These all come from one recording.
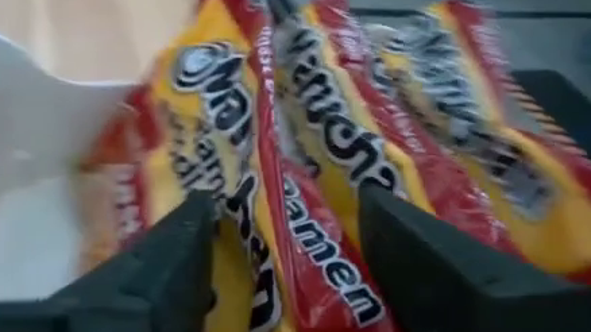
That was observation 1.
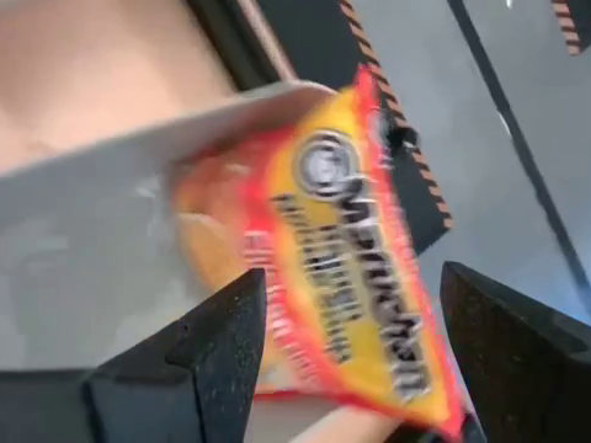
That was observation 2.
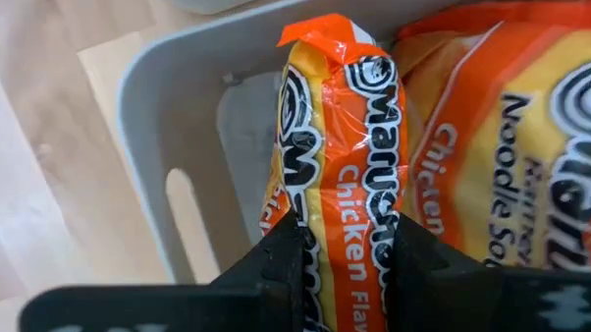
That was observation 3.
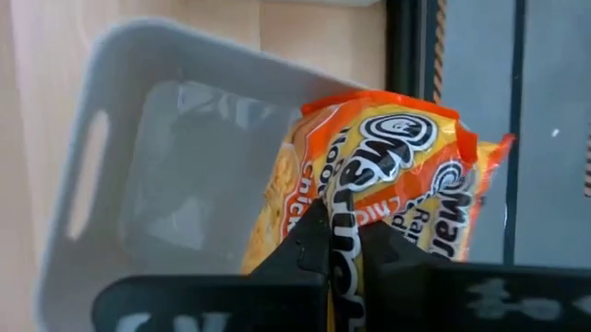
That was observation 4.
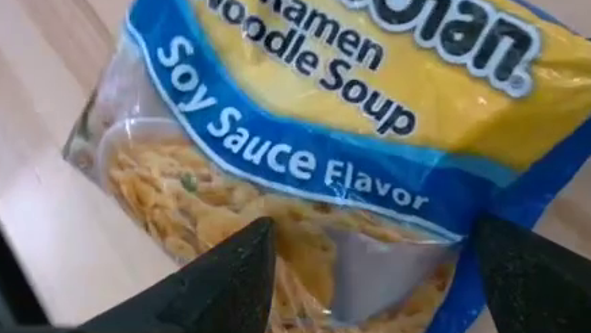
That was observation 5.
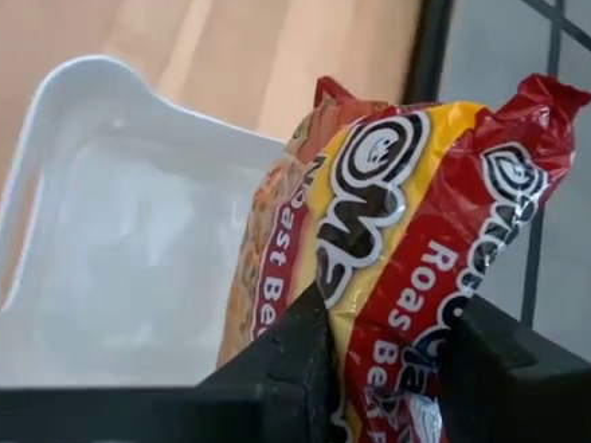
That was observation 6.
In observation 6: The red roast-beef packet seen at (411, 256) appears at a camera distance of 7.8 cm.
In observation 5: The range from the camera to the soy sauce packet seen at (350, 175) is 9.6 cm.
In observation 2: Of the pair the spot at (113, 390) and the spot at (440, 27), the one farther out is the spot at (440, 27).
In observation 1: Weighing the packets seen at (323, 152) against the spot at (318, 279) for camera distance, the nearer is the spot at (318, 279).
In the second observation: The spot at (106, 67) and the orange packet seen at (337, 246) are 14.1 cm apart.
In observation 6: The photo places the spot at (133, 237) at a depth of 23.5 cm.
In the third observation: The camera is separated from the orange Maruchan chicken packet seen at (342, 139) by 7.7 cm.
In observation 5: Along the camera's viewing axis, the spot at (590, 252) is 11.2 cm out.
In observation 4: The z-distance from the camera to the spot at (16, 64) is 16.9 cm.
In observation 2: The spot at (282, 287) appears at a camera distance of 15.8 cm.
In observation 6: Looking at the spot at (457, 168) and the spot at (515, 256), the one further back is the spot at (515, 256).
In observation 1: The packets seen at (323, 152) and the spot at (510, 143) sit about 5.0 cm from each other.
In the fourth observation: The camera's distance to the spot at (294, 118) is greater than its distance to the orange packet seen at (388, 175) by 13.3 cm.
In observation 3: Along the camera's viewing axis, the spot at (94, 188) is 18.4 cm out.
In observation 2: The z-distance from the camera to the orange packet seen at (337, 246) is 15.1 cm.
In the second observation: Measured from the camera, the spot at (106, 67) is 19.4 cm away.
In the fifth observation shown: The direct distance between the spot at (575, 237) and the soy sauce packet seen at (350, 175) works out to 6.9 cm.
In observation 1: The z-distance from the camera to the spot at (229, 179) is 10.9 cm.
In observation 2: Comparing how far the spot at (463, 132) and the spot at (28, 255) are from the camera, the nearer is the spot at (28, 255).
